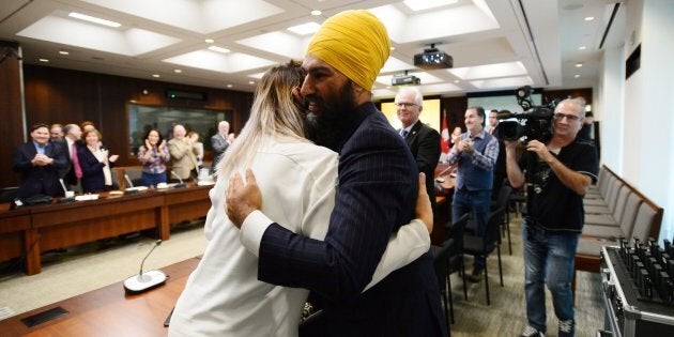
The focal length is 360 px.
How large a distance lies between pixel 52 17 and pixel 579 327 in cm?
690

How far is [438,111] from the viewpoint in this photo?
1293cm

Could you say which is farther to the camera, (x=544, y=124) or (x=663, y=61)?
(x=663, y=61)

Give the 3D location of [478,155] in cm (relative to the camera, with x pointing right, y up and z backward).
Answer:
(136, 12, -347)

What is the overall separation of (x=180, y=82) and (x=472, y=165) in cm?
784

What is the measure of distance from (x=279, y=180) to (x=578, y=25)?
22.8 feet

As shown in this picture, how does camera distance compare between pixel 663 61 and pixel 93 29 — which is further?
pixel 93 29

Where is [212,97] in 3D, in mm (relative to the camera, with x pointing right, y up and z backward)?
(-3456, 1958, -10023)

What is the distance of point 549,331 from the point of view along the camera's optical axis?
263 centimetres

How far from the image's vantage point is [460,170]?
3.67 meters

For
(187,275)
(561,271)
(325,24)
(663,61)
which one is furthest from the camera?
(663,61)

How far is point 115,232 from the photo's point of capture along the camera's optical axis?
4645 mm

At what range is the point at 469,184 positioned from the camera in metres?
3.59

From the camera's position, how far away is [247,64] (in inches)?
286

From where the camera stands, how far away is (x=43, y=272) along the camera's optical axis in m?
4.04

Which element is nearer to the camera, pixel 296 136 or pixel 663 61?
pixel 296 136

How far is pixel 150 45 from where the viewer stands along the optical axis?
557cm

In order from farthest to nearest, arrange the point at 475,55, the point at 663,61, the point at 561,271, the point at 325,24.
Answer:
the point at 475,55, the point at 663,61, the point at 561,271, the point at 325,24

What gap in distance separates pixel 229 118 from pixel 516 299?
9.31 metres

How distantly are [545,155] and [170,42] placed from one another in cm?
509

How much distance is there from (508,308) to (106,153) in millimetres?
5558

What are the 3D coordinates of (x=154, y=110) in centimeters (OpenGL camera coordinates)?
(-447, 142, -887)

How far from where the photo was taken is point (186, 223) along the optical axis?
6211mm
